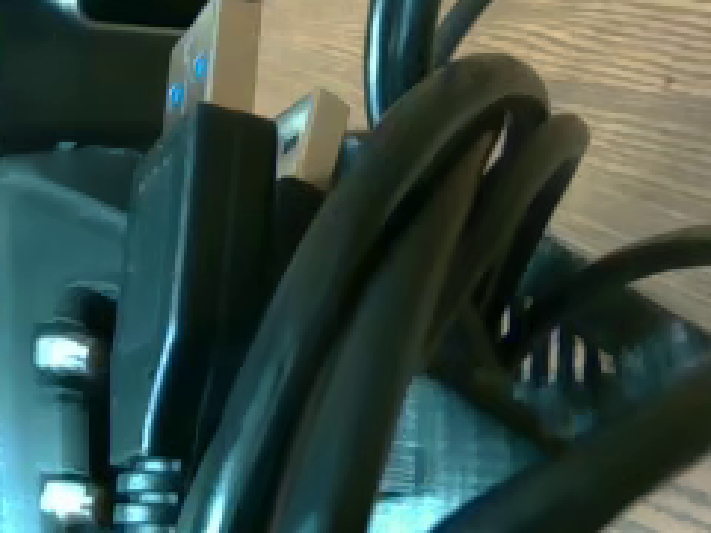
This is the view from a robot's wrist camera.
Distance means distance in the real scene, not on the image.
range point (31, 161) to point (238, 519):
7.2 cm
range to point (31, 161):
12.4 cm
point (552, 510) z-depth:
7.3 cm
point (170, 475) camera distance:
8.6 cm
